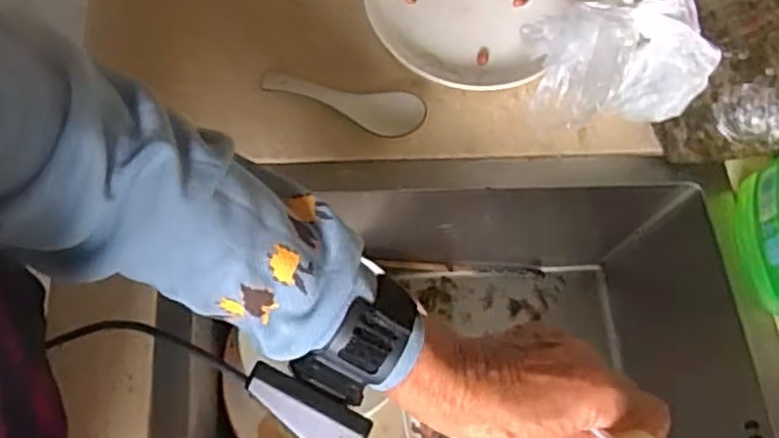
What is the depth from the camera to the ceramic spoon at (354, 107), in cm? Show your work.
Opposite edges: (260, 87), (427, 110)
Physical size across the line of sight ≈ 13.5 cm
Apparent size = √((427 - 260)² + (110 - 87)²) = 169 px
Focal length ≈ 700 px
Distance from the camera = focal length × physical size / apparent size = 700 × 13.5 / 169 = 55.9 cm
